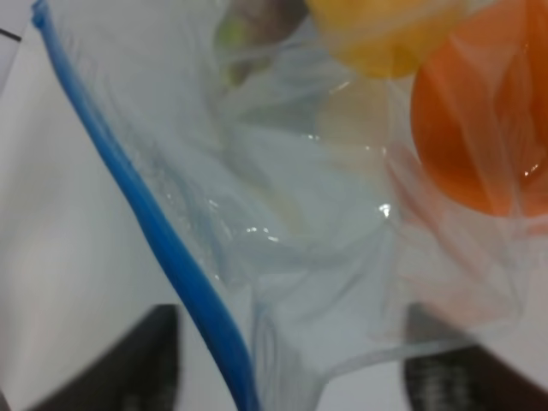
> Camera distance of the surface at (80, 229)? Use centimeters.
45.7 cm
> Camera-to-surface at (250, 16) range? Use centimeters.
37.2 cm
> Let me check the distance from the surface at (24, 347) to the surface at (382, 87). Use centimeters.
39.5 cm
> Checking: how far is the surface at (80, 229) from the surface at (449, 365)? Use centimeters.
41.8 cm
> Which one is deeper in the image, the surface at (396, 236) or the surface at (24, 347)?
The surface at (24, 347)
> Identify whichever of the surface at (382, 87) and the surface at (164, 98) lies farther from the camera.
The surface at (164, 98)
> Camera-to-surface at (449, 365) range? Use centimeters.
9.0 cm
